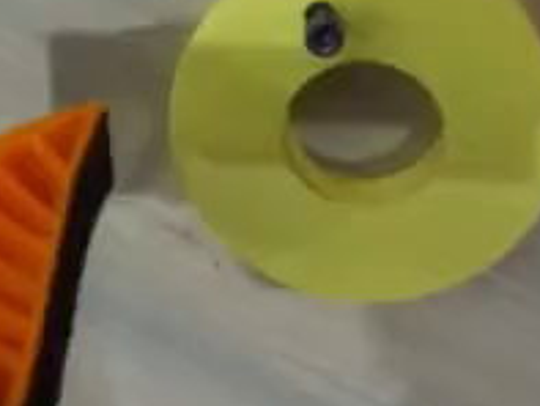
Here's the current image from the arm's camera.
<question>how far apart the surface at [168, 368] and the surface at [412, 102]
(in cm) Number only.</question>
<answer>10.5</answer>
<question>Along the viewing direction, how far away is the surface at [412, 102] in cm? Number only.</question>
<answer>23.5</answer>
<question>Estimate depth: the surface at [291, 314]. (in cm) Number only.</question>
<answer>27.2</answer>
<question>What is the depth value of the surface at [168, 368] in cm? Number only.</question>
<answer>28.5</answer>
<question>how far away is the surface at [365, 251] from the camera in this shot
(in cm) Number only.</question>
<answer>24.1</answer>
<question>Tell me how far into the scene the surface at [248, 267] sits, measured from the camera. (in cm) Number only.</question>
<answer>26.6</answer>
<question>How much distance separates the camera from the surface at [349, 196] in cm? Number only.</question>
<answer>23.9</answer>
